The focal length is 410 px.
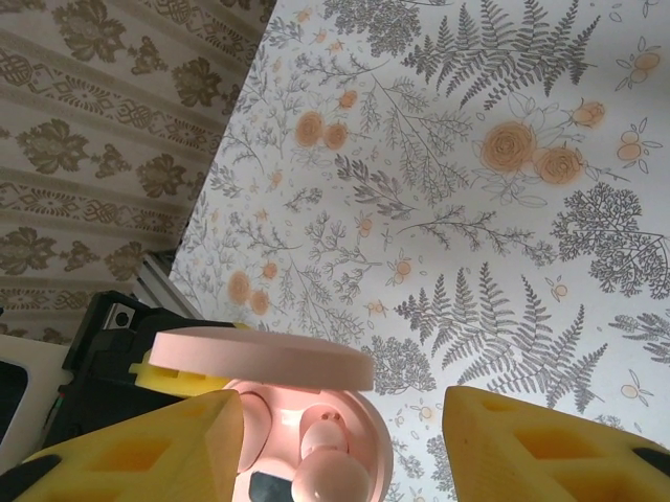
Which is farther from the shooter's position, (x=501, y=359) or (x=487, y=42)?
(x=487, y=42)

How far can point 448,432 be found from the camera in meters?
0.089

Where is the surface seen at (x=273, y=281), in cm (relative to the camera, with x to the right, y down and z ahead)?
(-7.2, 3.5, 45.8)

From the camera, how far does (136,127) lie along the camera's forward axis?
0.536m

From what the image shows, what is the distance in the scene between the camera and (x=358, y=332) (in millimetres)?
384

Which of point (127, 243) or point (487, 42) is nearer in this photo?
point (487, 42)

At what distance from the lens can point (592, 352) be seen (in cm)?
27.1

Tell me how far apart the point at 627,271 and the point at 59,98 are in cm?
57.9

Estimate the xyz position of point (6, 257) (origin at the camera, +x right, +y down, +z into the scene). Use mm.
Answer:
(-412, 9, 502)

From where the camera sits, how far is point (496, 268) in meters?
0.314

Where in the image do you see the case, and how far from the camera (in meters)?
(366, 439), 0.103 meters

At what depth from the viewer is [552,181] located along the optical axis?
11.70 inches

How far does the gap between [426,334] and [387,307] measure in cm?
4.3

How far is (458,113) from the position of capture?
1.137 ft

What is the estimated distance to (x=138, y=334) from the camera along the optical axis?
149 millimetres

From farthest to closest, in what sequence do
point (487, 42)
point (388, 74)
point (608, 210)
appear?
1. point (388, 74)
2. point (487, 42)
3. point (608, 210)

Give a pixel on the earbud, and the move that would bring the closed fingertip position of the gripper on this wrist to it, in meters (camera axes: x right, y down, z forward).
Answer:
(333, 476), offset (-0.002, 0.017, 0.001)

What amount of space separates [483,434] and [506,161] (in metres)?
0.289

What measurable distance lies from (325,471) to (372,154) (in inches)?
13.24
